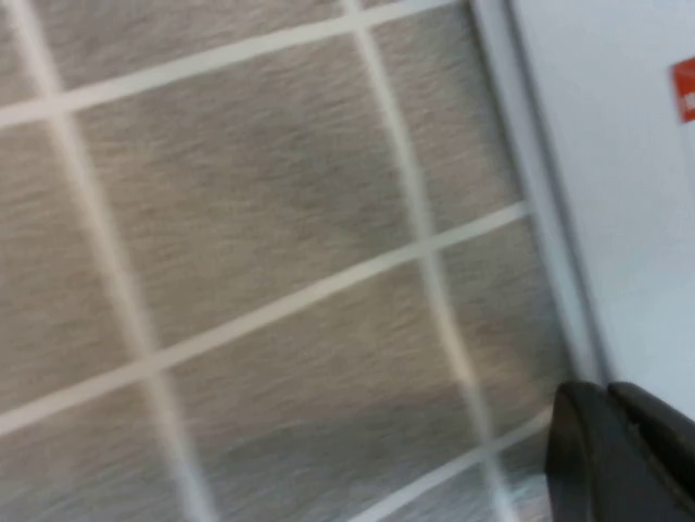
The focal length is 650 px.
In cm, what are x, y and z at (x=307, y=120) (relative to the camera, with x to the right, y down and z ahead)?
(-0.6, -2.7, 11.9)

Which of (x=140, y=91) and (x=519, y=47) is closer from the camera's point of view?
(x=140, y=91)

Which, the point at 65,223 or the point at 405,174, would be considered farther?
the point at 405,174

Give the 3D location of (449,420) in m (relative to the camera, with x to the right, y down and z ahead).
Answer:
(0.020, 0.029, 0.127)

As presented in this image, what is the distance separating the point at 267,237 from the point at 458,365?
0.05 metres

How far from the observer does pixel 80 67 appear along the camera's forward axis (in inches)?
4.14

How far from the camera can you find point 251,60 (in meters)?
0.12

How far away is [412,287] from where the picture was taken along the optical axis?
12.6 centimetres

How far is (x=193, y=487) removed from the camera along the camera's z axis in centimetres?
11.0

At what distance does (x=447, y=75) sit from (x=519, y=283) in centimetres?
4.4

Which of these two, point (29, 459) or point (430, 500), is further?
point (430, 500)

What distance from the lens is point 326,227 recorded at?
120mm

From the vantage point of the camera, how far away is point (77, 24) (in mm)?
105

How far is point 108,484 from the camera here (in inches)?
4.13

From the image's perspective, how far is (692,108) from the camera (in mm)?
140

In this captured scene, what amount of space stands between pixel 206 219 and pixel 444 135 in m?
0.05

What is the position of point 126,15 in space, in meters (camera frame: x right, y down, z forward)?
(-0.035, -0.041, 0.108)

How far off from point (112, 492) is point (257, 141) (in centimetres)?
6.3

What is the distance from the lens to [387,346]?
0.405ft

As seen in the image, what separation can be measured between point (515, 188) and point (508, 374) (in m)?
0.04
